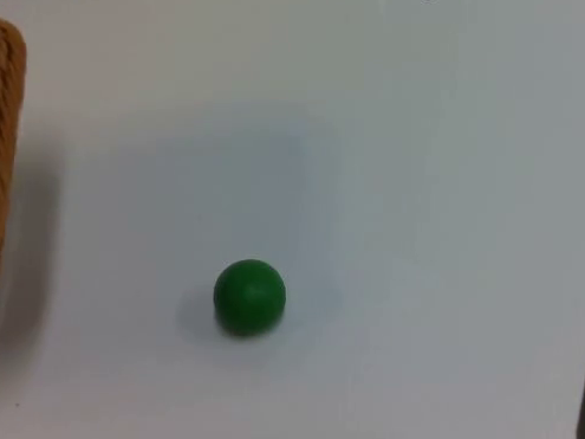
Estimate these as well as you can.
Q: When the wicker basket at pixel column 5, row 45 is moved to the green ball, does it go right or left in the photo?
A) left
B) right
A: B
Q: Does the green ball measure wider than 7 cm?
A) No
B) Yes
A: A
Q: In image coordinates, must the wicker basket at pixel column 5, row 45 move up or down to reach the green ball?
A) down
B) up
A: A
